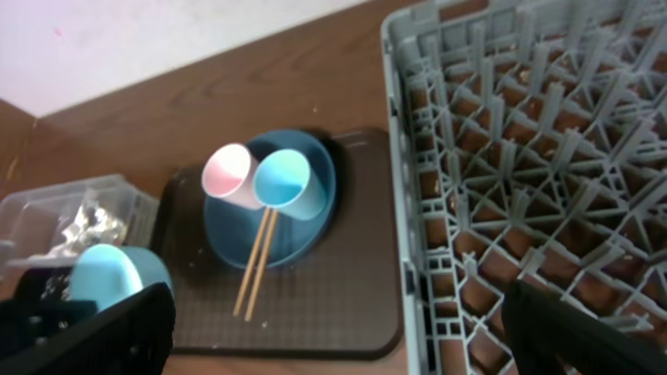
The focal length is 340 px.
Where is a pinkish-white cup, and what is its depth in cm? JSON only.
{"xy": [227, 173], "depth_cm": 48.4}
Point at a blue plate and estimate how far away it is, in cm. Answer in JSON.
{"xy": [232, 222], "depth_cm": 50.4}
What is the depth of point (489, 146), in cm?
40.0
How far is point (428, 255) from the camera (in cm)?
38.0
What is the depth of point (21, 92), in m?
0.84
